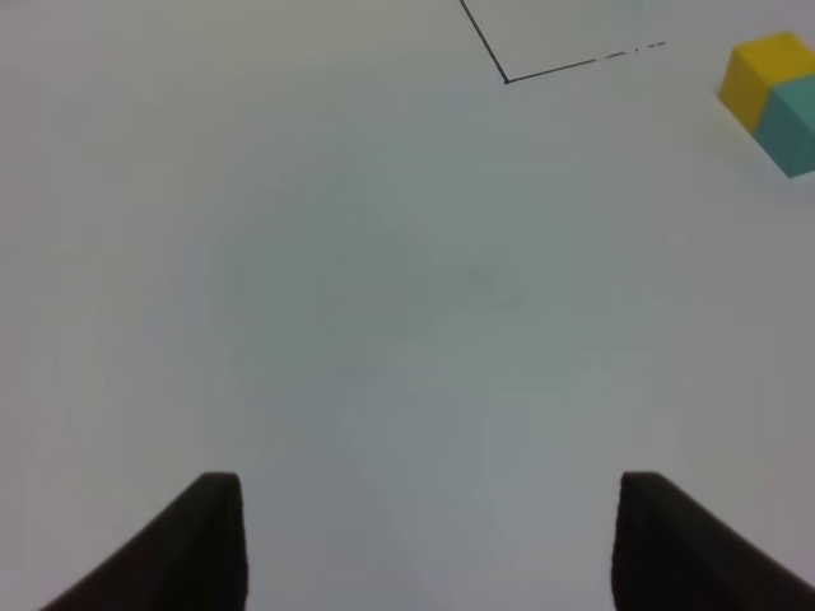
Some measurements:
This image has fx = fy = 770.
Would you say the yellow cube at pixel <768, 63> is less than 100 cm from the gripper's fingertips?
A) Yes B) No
A) Yes
